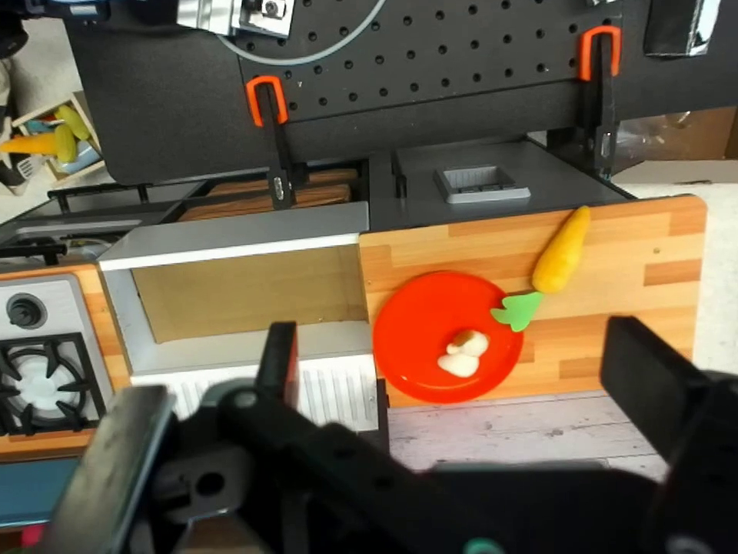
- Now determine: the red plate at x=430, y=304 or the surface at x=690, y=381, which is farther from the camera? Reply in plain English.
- the red plate at x=430, y=304
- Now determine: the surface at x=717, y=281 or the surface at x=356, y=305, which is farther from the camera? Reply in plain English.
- the surface at x=717, y=281
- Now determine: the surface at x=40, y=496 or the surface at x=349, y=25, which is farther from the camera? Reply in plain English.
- the surface at x=40, y=496
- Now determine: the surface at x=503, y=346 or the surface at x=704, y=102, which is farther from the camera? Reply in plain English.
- the surface at x=503, y=346
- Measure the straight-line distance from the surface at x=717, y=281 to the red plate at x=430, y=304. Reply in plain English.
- It comes to 88.8 cm.
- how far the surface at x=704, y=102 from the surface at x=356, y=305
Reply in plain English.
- Just about 47.7 cm.
